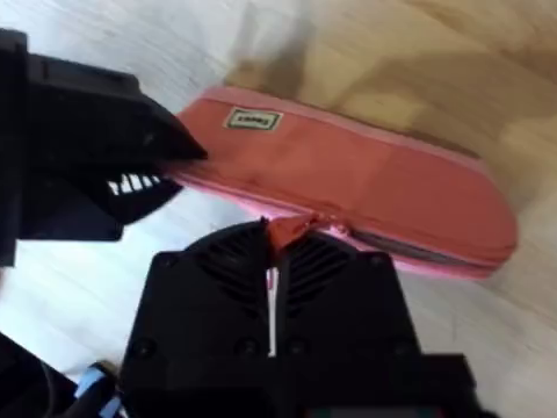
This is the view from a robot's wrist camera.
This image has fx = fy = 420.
The spot at [8, 247] lies at roughly 19.3 cm from the camera.
Depth-wise, the spot at [257, 201] exceeds the spot at [26, 187] by 4.6 cm.
The bag at [380, 191] sits 23.8 cm from the camera.
The camera sees the spot at [6, 116] at a depth of 16.9 cm.
Between the spot at [325, 73] and the spot at [421, 240], the one more in the foreground is the spot at [421, 240].
In camera coordinates, the spot at [501, 84] has a depth of 28.4 cm.
